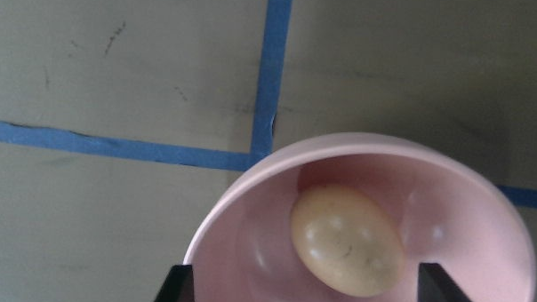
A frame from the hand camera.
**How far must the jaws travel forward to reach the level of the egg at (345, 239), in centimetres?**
Roughly 2.8 centimetres.

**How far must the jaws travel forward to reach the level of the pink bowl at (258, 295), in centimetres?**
Roughly 3.0 centimetres.

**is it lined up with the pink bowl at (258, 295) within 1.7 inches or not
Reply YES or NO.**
YES.

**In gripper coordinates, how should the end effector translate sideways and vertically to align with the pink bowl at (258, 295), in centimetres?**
Left 1.9 centimetres and down 2.3 centimetres.

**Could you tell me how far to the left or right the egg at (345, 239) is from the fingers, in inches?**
Right 0.8 inches.

